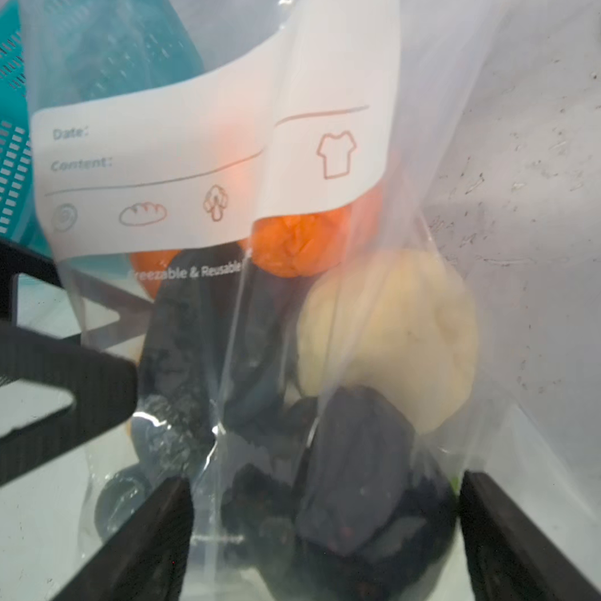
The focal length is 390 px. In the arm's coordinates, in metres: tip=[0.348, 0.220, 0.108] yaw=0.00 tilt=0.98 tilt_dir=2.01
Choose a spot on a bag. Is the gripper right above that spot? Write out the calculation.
Bag: pixel (249, 90)
Spot straight below the gripper: (431, 469)
Offset right in the picture ≈ -0.013 m
Offset up in the picture ≈ 0.110 m
Picture right, in the arm's axes = (cos(yaw), sin(yaw)) = (cos(0.00), sin(0.00)) = (1.000, 0.000)
Picture up, in the arm's axes = (-sin(yaw), cos(yaw)) = (0.000, 1.000)
Move = offset right × picture right + offset up × picture up = -0.013 × (1.000, 0.000) + 0.110 × (0.000, 1.000) = (-0.013, 0.110) m
Goal = tip + move = (0.348, 0.220) + (-0.013, 0.110) = (0.335, 0.330) m
Length of the move = √((-0.013)² + 0.110²) = 0.111 m
Lined up (within 0.02 m)? 0.111 ≥ 0.02, so no
